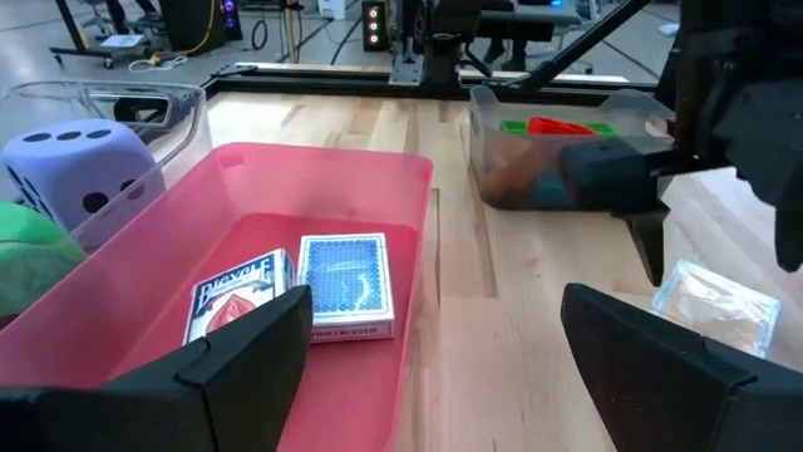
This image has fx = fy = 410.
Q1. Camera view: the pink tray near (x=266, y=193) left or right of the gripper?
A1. left

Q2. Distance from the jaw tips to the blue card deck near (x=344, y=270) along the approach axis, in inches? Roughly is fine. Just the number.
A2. 7

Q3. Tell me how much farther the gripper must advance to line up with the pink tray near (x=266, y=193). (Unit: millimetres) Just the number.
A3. 261

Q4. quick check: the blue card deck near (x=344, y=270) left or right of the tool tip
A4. left

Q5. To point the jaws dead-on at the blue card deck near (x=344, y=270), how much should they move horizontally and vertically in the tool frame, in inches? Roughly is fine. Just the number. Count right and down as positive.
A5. (-2, 3)

